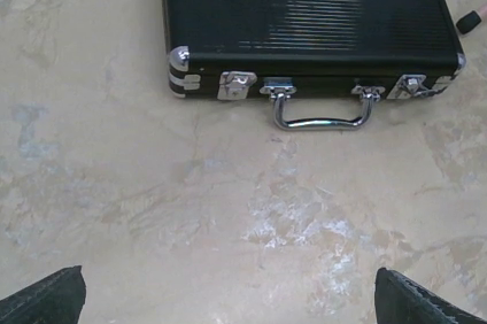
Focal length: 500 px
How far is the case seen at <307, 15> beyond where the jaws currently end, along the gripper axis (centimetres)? Roughly 36.5 centimetres
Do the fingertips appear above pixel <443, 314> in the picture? Yes
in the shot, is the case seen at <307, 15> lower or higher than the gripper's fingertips Higher
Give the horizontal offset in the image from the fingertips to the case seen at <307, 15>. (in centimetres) Right 5.9 centimetres
